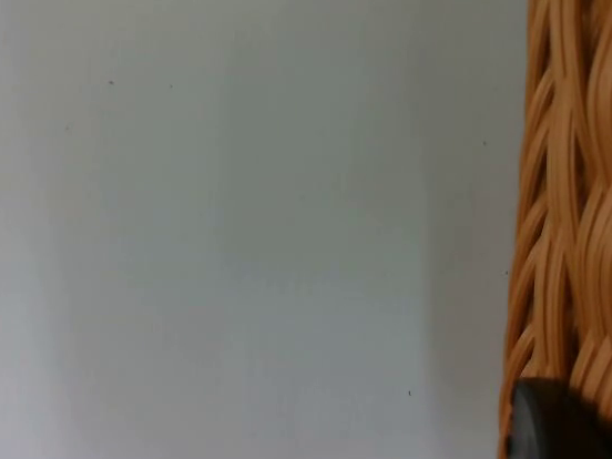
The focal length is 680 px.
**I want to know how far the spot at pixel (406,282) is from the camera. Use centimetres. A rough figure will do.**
27 centimetres

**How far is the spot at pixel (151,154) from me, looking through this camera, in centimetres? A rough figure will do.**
23 centimetres

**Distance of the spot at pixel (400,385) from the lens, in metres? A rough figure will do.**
0.27 metres

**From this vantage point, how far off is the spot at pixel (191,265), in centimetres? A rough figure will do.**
24 centimetres

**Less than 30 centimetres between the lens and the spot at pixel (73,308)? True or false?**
True

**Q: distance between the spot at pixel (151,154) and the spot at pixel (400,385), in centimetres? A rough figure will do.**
13 centimetres

